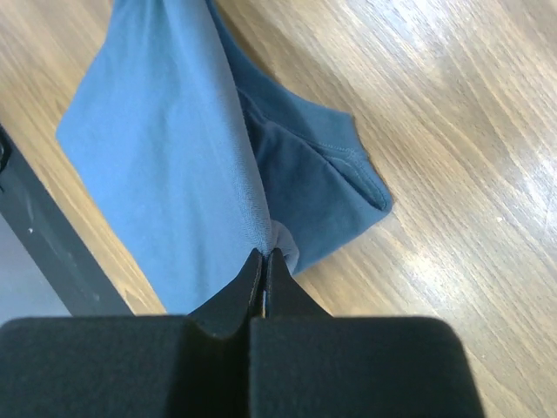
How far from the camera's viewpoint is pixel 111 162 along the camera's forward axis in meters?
0.313

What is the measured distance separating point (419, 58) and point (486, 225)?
105 mm

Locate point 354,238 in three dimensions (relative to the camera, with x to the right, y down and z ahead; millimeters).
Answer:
(52, 19, 242)

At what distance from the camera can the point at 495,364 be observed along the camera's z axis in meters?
0.226

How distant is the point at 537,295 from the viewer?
202mm

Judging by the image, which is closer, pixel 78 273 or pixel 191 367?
pixel 191 367

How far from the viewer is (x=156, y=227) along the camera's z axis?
31.2cm

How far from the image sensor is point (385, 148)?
0.711 ft

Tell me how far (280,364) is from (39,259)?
1.832ft

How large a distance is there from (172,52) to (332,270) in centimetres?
20.3

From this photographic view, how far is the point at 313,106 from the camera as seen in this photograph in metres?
0.228

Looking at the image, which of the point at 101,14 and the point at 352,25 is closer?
the point at 352,25

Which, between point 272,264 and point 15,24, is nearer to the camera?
point 272,264

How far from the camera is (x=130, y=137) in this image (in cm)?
29.4

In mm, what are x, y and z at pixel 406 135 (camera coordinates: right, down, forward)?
(76, -46, 209)

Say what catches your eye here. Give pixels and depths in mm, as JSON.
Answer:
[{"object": "cloth", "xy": [165, 165], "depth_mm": 287}]

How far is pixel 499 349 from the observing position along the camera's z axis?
0.729 feet

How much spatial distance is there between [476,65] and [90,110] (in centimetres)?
30.5
